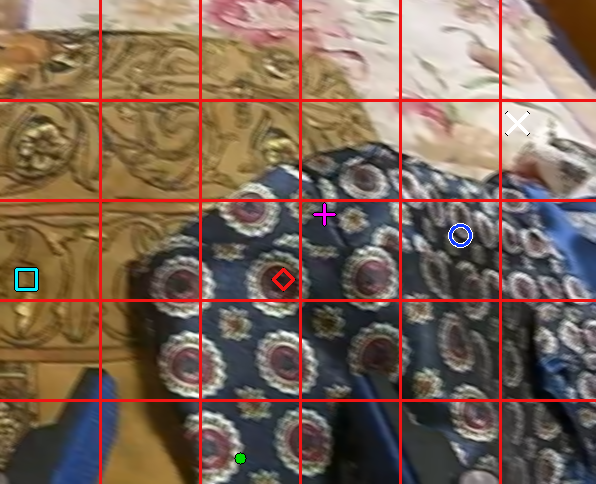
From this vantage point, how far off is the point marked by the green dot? About 9.5 centimeters.
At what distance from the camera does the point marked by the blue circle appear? About 16.9 centimeters.
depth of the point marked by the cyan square About 11.5 centimeters.
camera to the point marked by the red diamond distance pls About 11.9 centimeters.
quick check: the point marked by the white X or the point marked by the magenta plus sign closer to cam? The point marked by the magenta plus sign.
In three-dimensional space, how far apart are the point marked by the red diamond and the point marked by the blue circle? About 7.7 centimeters.
